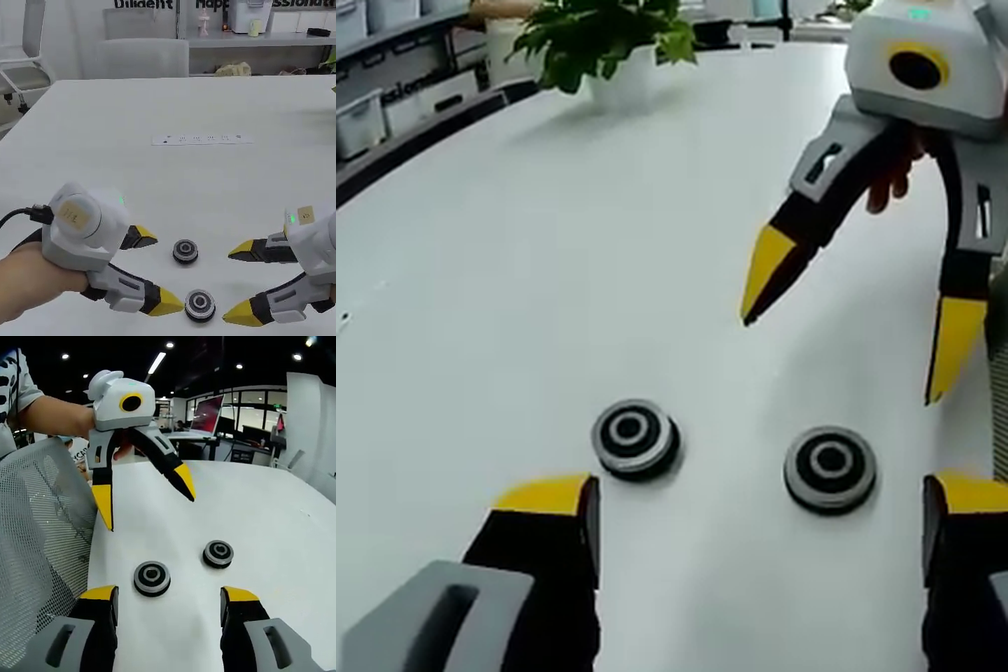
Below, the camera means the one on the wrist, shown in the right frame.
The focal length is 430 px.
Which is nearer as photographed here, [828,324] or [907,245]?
[828,324]

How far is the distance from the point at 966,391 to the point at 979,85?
170 mm

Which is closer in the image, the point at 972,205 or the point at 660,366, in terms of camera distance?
the point at 972,205

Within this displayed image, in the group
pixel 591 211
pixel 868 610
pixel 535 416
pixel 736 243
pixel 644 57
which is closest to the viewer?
pixel 868 610

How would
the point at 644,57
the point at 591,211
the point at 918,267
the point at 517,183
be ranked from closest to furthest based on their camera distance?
the point at 918,267
the point at 591,211
the point at 517,183
the point at 644,57

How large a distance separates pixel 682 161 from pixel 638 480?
0.415 m

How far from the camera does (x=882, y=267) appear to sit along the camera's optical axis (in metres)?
0.293

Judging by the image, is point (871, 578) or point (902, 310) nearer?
point (871, 578)

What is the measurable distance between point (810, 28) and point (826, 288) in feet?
10.709

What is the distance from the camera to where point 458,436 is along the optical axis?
0.249 metres

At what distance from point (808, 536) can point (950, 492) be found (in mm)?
103

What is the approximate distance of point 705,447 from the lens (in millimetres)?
216

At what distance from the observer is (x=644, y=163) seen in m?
0.520

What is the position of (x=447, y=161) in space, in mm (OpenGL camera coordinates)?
(-503, 340, -766)

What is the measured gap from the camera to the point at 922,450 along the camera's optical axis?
0.185 m

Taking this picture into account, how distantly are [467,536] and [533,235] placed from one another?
30.8cm

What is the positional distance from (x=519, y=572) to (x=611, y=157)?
0.567 meters

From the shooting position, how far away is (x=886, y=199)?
221 mm

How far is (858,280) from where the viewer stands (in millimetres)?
288

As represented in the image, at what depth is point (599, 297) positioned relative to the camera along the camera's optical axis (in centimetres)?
32.5

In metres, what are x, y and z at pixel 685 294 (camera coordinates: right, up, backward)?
(0.010, 0.031, -0.310)

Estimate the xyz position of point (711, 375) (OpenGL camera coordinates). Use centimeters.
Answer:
(2.3, -2.4, -25.1)

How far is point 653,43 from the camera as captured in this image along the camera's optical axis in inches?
27.14
